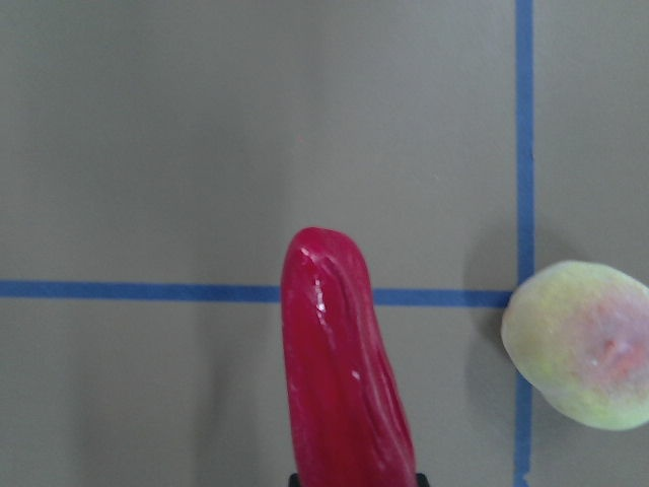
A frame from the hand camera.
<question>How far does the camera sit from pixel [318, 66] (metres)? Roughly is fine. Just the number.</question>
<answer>0.26</answer>
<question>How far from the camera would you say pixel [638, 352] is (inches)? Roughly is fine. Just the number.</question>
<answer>8</answer>
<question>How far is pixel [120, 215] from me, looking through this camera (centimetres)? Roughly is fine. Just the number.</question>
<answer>26</answer>
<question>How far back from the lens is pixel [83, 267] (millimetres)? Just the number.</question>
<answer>262</answer>
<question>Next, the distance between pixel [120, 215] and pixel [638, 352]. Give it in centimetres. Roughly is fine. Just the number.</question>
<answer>26</answer>
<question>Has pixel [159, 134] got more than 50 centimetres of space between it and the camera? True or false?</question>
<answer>False.</answer>
